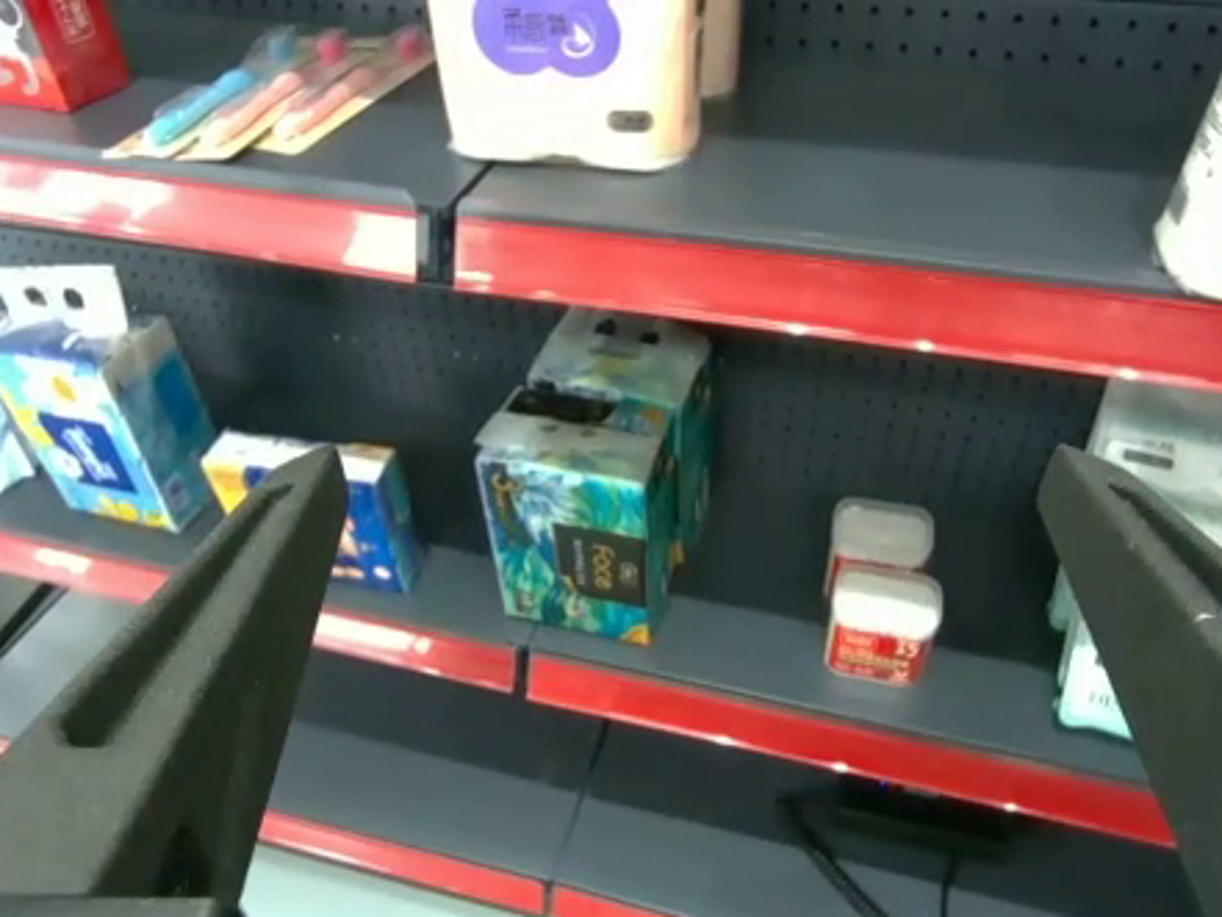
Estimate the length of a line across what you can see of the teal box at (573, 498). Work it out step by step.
Real span ≈ 19.2 cm
Endpoints: (561, 624), (584, 398)
Span in the image = √((584 - 561)² + (624 - 398)²) = 227 px
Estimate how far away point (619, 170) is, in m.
0.538
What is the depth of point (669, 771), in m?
1.041
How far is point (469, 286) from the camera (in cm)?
51.0
